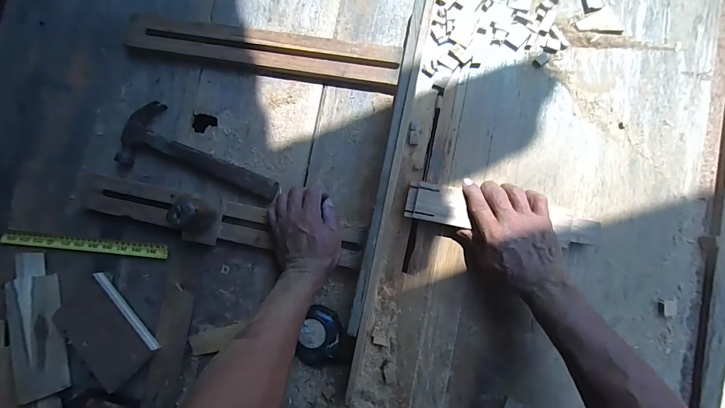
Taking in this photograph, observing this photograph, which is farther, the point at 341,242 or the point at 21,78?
the point at 21,78

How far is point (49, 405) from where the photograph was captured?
516 millimetres

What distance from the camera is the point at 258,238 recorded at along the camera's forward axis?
1.656 ft

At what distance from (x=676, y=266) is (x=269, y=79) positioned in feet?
2.103

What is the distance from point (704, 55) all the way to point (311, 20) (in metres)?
0.578

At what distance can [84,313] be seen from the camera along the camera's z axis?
1.761 ft

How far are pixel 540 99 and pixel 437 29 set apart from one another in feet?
0.613

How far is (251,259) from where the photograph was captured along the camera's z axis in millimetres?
523

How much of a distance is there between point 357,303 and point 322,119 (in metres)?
0.279

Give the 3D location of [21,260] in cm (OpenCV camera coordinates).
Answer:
(-52.6, 8.7, 53.3)

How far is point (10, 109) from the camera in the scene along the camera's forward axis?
59.8 cm

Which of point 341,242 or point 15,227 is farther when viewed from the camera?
point 15,227

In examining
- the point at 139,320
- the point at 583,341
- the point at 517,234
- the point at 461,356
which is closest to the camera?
the point at 583,341

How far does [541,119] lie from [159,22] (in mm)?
629

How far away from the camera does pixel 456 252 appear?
485mm

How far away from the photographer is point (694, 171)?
0.459m

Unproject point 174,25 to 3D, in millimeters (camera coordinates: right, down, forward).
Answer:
(-311, -295, 564)

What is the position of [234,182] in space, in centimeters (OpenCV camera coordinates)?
(-19.1, -3.2, 51.3)

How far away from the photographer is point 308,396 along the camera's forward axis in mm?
490

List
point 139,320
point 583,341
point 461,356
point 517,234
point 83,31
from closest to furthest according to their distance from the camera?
1. point 583,341
2. point 517,234
3. point 461,356
4. point 139,320
5. point 83,31

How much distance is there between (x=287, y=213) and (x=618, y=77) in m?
0.509

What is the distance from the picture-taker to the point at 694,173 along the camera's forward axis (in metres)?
0.459

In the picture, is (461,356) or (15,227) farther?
(15,227)
